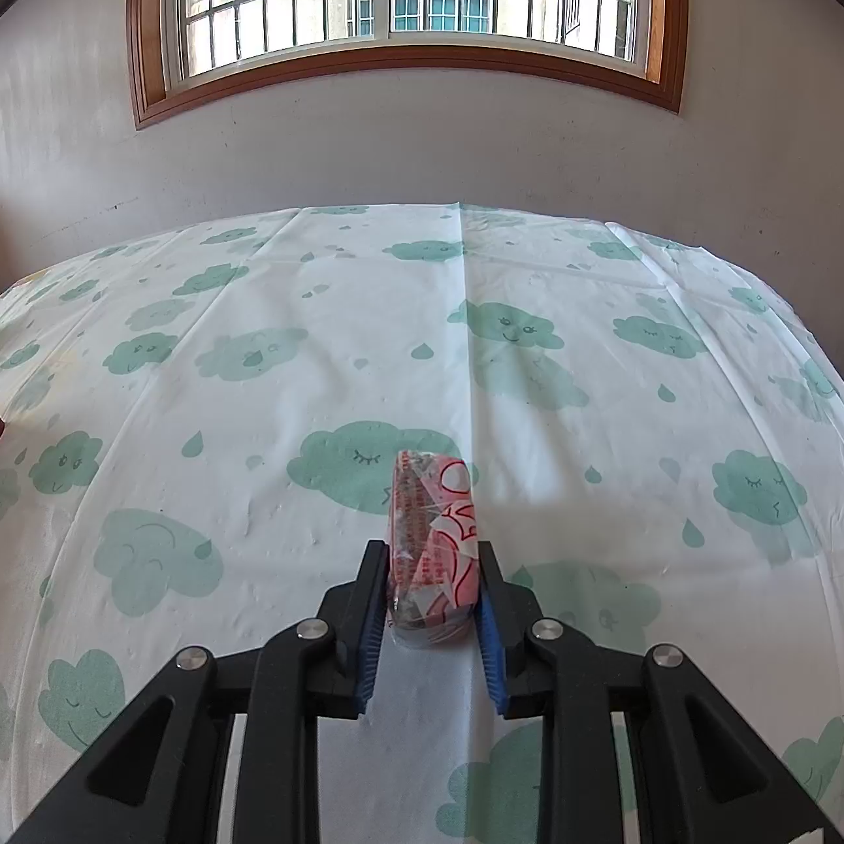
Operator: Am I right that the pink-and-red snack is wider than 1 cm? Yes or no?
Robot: yes
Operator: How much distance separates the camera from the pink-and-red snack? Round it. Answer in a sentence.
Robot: Relative to the camera, the pink-and-red snack sits at a depth of 10 cm.
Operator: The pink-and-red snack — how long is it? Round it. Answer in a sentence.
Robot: The longest side of the pink-and-red snack is approximately 5 cm.
